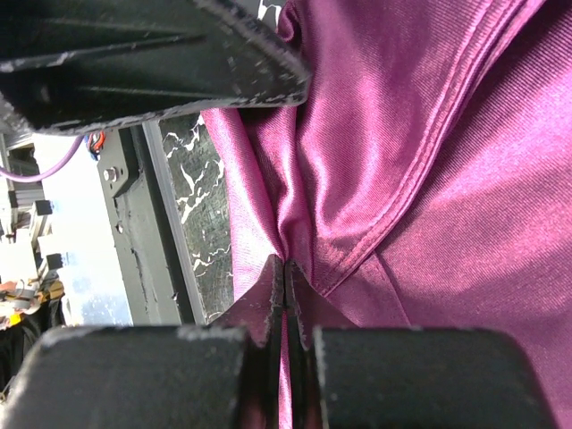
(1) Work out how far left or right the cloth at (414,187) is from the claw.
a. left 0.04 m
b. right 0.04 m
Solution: b.
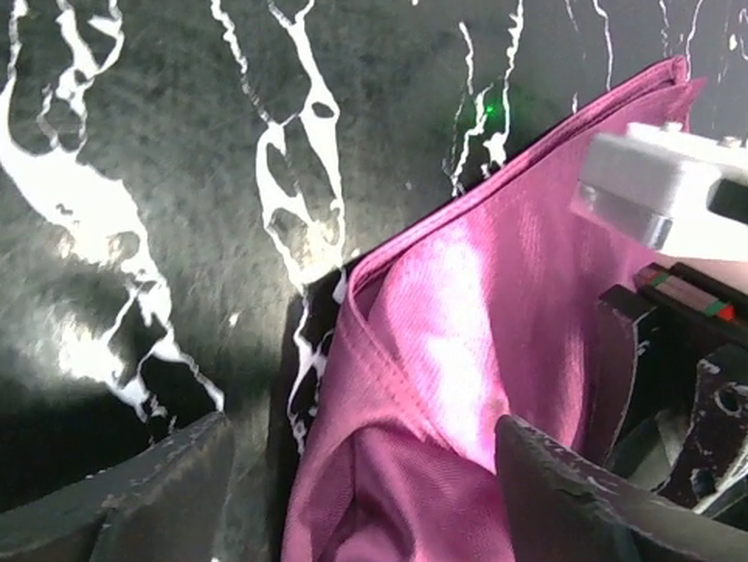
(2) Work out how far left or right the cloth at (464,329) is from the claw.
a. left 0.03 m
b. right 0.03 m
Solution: b.
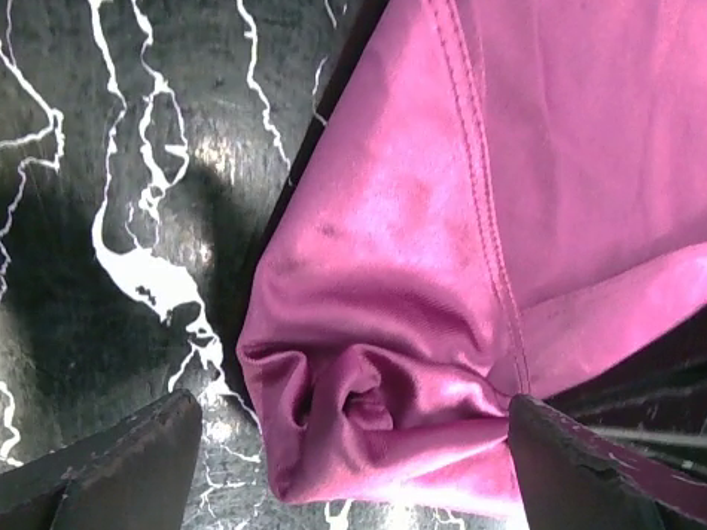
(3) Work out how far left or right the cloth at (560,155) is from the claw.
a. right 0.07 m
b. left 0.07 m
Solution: a.
